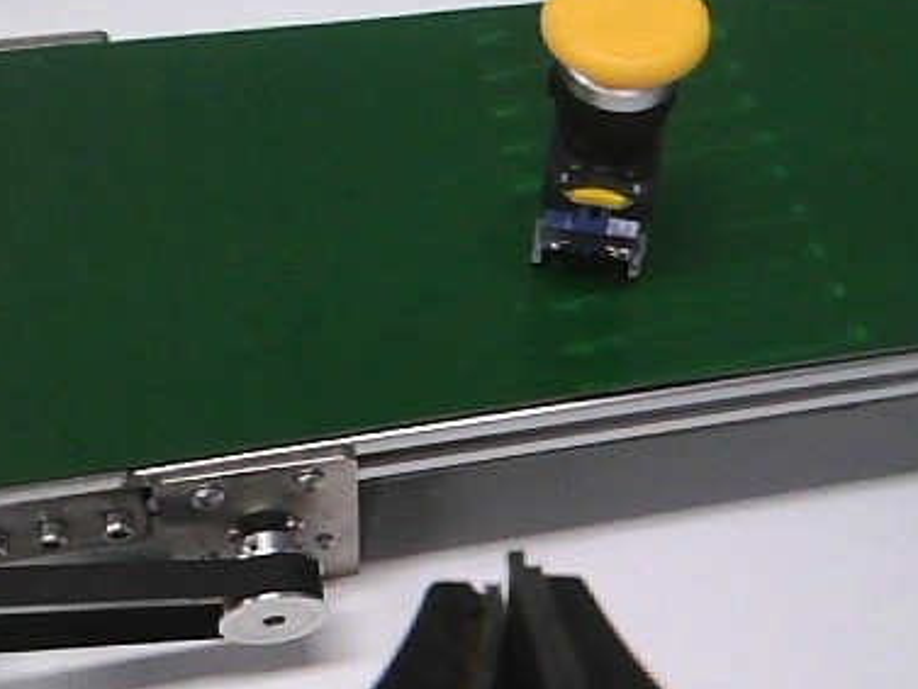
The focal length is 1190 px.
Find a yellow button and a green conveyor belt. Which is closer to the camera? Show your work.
Yellow button: pixel (624, 25), depth ≈ 27.3 cm
Green conveyor belt: pixel (110, 256), depth ≈ 31.8 cm
Depths: 27.3 < 31.8
Closer to the camera: yellow button
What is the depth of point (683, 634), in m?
0.343
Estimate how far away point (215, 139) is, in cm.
34.3
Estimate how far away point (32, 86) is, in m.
0.350
